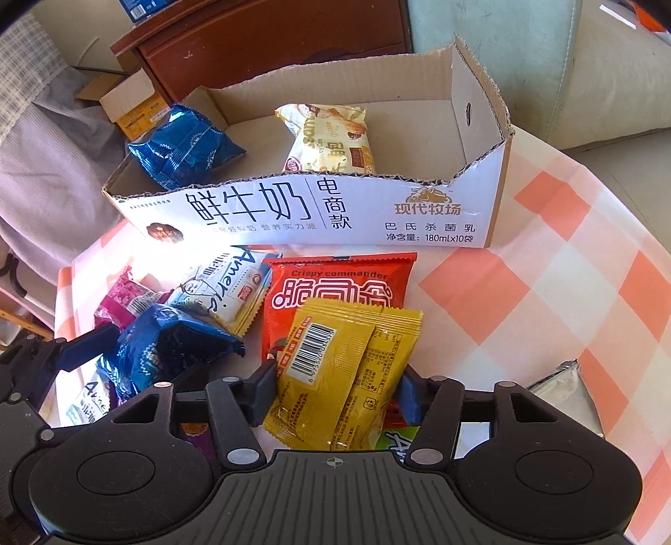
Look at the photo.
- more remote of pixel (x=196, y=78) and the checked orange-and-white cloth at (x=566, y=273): pixel (x=196, y=78)
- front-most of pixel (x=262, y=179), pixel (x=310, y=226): pixel (x=262, y=179)
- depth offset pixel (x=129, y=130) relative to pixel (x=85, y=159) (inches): 3
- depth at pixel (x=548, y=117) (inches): 12
